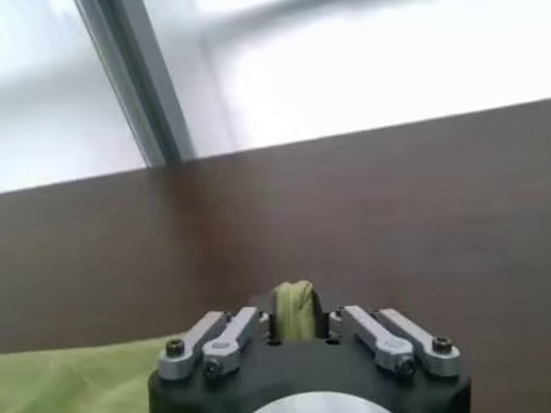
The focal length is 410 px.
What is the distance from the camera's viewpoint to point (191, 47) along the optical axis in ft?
2.18

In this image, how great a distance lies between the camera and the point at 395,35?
0.60 metres

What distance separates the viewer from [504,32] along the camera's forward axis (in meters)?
0.57

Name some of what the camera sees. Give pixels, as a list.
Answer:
- shirt (16,389)

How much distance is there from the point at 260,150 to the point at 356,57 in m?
0.22

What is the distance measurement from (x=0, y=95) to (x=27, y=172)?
148 millimetres

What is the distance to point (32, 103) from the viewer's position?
0.74 m

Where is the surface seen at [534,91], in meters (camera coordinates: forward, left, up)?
(0.598, -0.386, 0.171)

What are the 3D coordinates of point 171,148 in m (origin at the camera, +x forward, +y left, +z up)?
(0.734, 0.188, 0.106)

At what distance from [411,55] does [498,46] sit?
12.2 cm

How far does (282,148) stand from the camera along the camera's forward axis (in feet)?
2.27

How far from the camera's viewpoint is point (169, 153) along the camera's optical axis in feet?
2.42

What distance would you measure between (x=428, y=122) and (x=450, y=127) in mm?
46

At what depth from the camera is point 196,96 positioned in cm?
68.9

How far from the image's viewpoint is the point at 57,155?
763 millimetres
